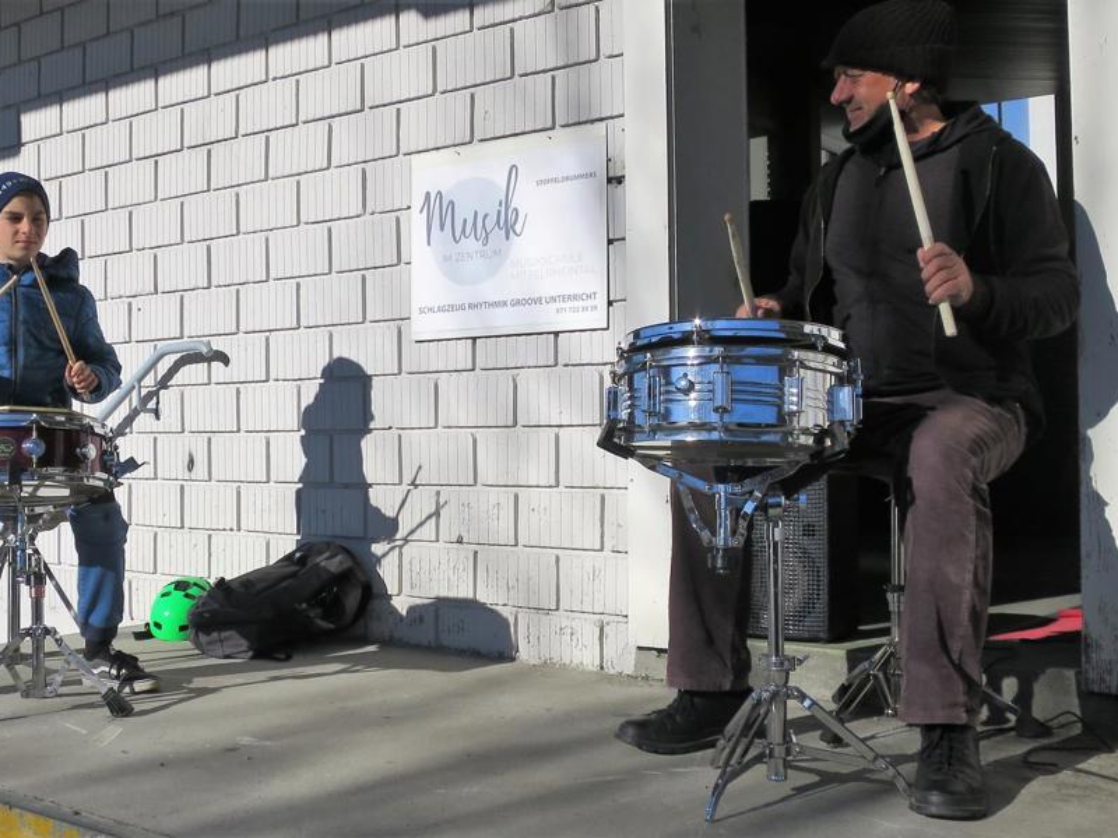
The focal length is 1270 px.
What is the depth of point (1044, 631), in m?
4.617
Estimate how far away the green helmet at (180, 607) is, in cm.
577.0
